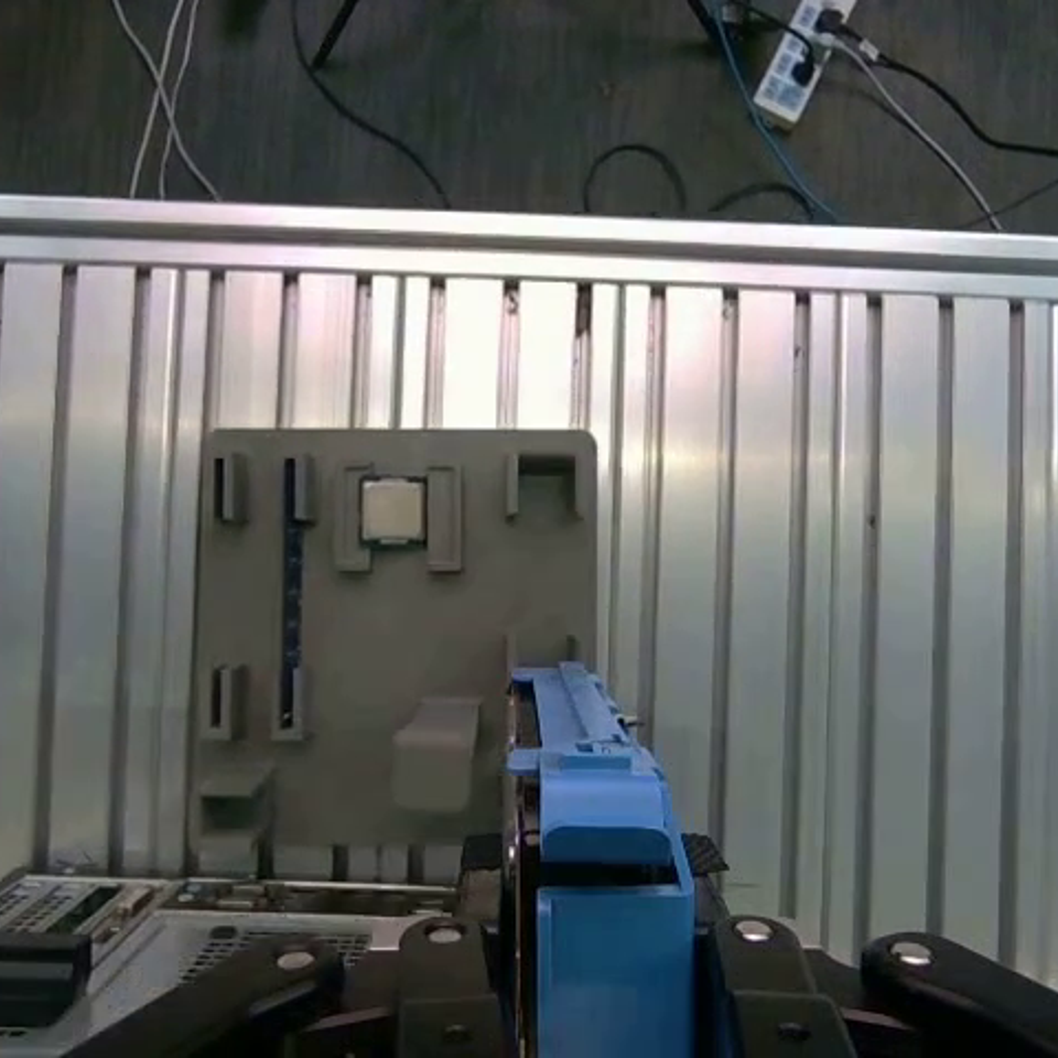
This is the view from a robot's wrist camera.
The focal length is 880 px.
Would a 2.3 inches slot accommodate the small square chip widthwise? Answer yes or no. Yes
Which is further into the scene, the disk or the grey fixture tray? The grey fixture tray is further away.
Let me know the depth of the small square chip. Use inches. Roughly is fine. Around 18 inches.
